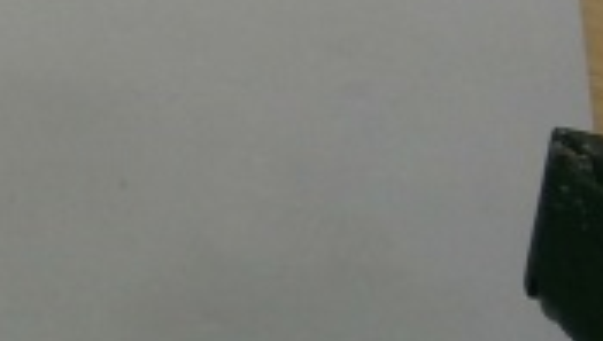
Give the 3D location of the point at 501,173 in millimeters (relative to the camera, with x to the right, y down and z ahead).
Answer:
(50, 0, 209)

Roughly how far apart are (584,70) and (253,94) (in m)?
0.100

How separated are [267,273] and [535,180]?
78 mm

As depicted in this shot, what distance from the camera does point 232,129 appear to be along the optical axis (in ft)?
0.642

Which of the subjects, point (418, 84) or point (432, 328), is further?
point (418, 84)

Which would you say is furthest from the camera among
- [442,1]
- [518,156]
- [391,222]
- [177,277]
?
[442,1]

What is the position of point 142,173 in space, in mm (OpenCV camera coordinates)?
(-39, 1, 181)

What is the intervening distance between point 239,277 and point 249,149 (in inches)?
1.42

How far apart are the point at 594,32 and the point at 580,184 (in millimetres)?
202

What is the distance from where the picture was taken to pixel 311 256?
18.1 cm

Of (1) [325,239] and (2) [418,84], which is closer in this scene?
(1) [325,239]

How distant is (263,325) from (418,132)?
0.237ft

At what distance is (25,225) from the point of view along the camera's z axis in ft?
0.543

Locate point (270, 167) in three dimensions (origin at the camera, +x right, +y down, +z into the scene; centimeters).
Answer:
(-0.8, -0.1, 19.2)

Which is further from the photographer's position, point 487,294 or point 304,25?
point 304,25

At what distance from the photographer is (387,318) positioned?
17.7 centimetres

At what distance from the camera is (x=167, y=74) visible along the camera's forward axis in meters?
0.201

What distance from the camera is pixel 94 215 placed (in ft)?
0.564

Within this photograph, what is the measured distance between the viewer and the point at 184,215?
0.584 ft

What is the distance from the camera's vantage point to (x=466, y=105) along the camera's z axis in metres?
0.219

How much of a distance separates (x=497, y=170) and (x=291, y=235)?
0.199 feet

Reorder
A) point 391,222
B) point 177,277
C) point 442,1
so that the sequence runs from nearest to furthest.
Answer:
1. point 177,277
2. point 391,222
3. point 442,1

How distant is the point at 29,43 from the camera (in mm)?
196
